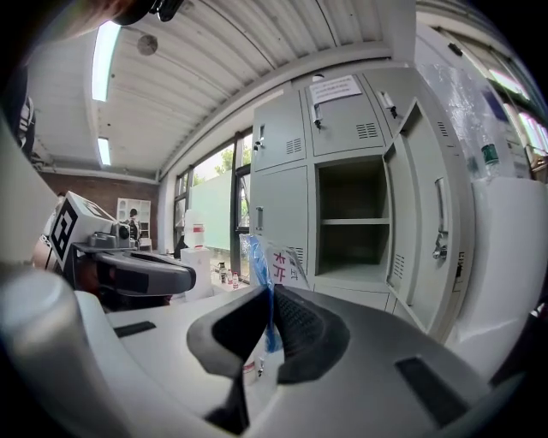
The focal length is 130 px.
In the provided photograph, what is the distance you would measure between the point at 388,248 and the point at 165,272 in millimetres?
609

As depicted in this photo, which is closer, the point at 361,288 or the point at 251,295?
the point at 251,295

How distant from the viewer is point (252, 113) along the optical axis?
1.398 m

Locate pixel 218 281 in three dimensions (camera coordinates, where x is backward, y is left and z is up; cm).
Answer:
(-152.1, 71.6, -80.4)

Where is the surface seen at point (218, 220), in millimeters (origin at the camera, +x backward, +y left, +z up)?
(-1996, 887, 2)

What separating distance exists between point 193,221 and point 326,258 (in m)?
1.443

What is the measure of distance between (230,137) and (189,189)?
1.557 m

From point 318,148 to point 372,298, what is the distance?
22.44 inches

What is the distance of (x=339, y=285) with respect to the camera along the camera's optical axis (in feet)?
1.282

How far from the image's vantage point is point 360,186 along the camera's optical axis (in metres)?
0.680

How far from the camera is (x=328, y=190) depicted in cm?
78.8

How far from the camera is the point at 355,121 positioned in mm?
363

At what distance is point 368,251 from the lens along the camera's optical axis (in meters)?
0.661

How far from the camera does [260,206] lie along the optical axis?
580 mm

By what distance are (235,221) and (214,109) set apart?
1.812 meters

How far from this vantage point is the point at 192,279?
0.358ft

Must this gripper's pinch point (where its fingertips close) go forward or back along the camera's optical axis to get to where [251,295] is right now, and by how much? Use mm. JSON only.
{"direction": "back", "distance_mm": 19}

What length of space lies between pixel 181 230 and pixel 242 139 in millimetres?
2560

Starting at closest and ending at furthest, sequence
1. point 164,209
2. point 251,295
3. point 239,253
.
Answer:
point 251,295
point 239,253
point 164,209

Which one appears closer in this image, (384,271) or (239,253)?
(384,271)

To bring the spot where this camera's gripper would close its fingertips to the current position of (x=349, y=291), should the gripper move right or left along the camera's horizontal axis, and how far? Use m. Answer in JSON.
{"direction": "right", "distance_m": 0.265}

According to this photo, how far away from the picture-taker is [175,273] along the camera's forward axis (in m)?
0.096

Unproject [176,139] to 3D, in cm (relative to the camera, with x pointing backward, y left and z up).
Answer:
(-205.2, 201.0, 167.7)

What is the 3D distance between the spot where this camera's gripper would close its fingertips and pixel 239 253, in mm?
1746

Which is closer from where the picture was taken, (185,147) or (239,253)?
(239,253)

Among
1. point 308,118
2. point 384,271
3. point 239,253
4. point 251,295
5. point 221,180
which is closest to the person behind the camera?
point 251,295

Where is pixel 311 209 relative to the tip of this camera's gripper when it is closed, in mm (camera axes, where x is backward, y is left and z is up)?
(-352, -144, 94)
